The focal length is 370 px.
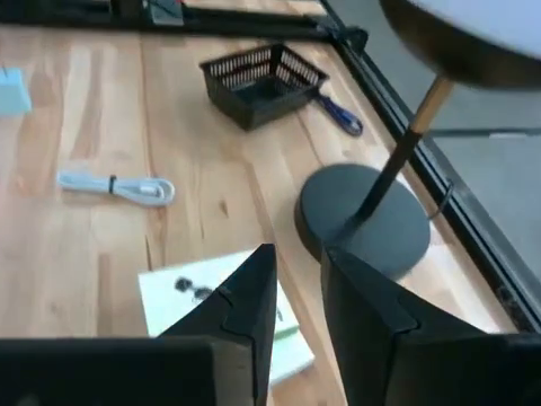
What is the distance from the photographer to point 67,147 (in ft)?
1.36

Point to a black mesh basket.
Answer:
[263,78]

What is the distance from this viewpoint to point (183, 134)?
1.528 feet

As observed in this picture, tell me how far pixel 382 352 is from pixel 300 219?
1.078 feet

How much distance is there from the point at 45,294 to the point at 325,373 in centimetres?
24.8

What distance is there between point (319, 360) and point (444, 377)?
297 mm

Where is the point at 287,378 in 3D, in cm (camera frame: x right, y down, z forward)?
(1.5, 14.7, 30.8)

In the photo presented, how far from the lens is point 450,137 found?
2178mm

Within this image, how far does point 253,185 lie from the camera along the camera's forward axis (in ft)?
1.43

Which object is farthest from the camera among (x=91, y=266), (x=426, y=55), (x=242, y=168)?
(x=242, y=168)

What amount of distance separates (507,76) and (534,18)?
3.4 centimetres

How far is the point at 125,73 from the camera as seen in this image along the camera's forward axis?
0.52 m

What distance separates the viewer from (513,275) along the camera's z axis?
0.41m

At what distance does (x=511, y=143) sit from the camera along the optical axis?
2.27m

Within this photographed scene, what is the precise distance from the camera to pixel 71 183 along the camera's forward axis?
382 millimetres

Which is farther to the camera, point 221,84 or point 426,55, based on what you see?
point 221,84

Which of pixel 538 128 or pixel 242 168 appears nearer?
pixel 242 168

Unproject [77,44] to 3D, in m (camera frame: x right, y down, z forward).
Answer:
(-0.288, -0.236, 0.541)
